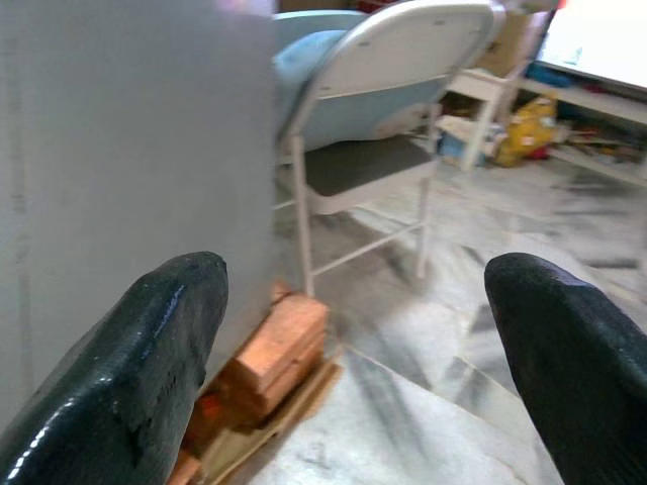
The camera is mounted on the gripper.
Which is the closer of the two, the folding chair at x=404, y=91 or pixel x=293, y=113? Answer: pixel x=293, y=113
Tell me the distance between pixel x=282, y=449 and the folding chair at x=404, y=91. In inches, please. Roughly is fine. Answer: around 31 inches
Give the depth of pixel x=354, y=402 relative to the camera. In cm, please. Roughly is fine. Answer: around 91 centimeters
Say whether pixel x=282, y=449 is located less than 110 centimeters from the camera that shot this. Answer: yes
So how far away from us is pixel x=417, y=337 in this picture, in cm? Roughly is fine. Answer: around 106 centimeters
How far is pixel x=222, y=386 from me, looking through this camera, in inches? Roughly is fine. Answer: around 33 inches
